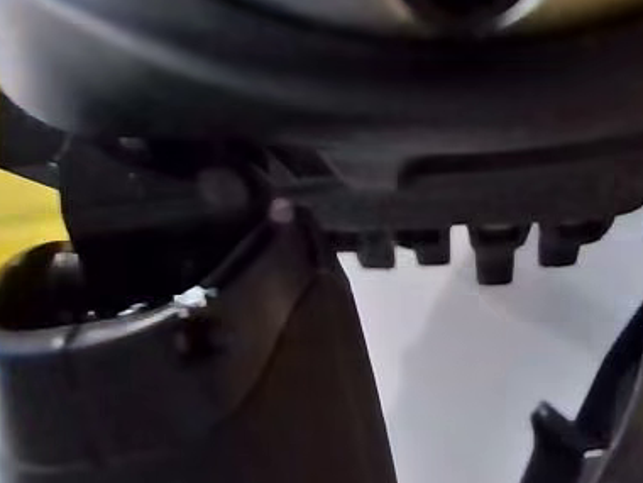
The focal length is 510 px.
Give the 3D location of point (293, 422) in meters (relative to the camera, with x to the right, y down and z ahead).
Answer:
(-0.003, 0.022, 0.062)

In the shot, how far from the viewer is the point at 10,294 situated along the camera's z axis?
7.6 centimetres

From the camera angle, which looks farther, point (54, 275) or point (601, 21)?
point (54, 275)

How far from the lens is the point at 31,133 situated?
0.477ft

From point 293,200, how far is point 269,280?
18 mm

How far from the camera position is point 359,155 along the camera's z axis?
69 millimetres

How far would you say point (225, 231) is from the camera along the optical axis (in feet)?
0.233

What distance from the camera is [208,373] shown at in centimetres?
5.7

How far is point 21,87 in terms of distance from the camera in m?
0.074

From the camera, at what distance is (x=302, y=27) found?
5.8cm

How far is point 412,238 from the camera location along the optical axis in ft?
0.359

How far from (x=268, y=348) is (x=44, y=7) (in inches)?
1.73

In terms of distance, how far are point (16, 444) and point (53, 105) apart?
42 mm

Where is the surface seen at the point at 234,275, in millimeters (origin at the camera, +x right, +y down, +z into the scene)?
(-10, 4, 63)

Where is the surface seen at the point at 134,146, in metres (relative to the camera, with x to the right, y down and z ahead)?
(-0.024, -0.012, 0.075)

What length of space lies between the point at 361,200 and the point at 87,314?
4.2 centimetres

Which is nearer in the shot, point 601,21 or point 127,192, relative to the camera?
point 601,21

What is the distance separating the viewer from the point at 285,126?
0.215 feet

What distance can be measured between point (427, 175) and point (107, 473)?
5.4 centimetres

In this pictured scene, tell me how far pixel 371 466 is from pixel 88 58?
6.4 centimetres
